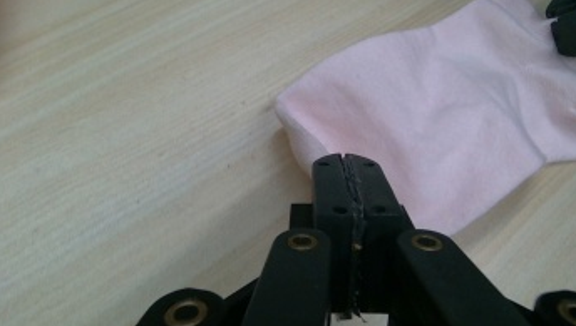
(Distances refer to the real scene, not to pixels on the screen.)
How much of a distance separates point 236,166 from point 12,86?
0.090 meters

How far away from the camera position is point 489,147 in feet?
0.413

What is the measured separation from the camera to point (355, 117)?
122mm

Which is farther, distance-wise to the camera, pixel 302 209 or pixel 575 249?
pixel 575 249

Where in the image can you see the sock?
(459, 124)

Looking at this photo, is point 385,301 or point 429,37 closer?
point 385,301

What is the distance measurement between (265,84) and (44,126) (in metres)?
0.084

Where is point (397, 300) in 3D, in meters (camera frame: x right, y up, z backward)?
(0.023, -0.028, -0.073)

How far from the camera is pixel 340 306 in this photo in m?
0.079

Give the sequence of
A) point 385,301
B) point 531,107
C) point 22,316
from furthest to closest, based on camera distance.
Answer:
point 531,107, point 22,316, point 385,301

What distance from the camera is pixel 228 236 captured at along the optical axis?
0.427 feet

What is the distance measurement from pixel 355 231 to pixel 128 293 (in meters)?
0.083

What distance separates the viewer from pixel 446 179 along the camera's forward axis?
0.383ft

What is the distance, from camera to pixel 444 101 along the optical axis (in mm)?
137

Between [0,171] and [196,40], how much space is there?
0.087m

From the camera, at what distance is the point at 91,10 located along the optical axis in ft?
0.529

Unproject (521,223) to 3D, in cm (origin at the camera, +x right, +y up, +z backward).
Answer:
(9.7, -2.5, -14.4)

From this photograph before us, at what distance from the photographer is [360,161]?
9.9cm
